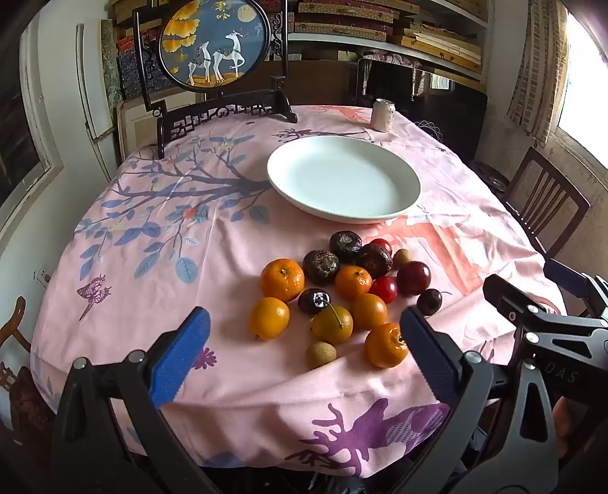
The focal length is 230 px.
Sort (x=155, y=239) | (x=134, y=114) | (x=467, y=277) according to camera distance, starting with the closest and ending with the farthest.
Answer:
(x=467, y=277) < (x=155, y=239) < (x=134, y=114)

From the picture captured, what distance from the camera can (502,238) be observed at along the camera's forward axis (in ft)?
0.99

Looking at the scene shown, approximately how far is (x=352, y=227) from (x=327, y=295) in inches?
4.89

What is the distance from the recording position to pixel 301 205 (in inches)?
11.52

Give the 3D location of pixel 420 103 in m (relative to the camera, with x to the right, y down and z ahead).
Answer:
(0.716, -0.850, 1.128)

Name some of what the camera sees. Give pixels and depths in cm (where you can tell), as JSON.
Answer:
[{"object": "drink can", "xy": [384, 115], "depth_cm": 55.2}, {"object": "empty white plate", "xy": [344, 179], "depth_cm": 38.7}, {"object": "dark stand", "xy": [215, 42]}]

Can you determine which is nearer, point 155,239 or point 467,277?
point 467,277

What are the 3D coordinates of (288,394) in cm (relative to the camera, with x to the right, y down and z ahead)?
(-1.2, 11.9, 15.3)

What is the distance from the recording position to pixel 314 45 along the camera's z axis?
1.02m

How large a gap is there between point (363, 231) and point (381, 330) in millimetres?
159

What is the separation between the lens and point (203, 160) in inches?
17.56

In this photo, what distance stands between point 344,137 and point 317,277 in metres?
0.33

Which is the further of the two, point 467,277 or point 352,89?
point 352,89

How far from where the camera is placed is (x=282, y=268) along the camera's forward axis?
227 millimetres

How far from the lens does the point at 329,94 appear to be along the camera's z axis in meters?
1.13

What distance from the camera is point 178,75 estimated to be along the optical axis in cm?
40.7

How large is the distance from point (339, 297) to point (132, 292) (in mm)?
247

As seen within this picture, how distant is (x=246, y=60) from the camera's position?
47.9 centimetres
